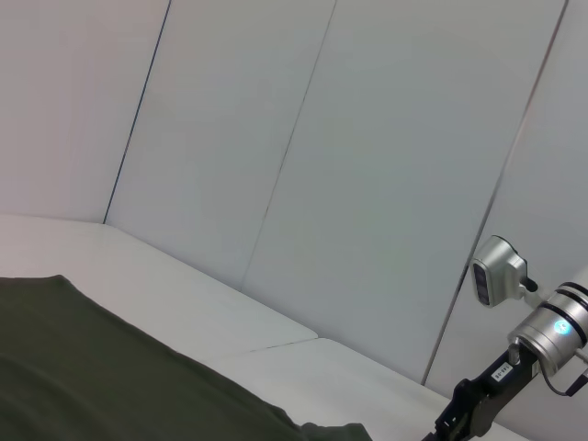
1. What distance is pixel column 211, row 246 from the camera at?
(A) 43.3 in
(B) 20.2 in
(A)
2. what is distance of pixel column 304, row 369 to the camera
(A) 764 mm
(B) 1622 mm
(A)
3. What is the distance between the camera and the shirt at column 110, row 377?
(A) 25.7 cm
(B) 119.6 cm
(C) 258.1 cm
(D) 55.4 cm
(D)
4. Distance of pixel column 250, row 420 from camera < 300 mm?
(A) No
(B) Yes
(A)
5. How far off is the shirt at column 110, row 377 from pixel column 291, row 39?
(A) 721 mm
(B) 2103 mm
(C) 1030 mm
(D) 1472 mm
(A)
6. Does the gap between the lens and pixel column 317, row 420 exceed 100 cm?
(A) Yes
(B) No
(B)
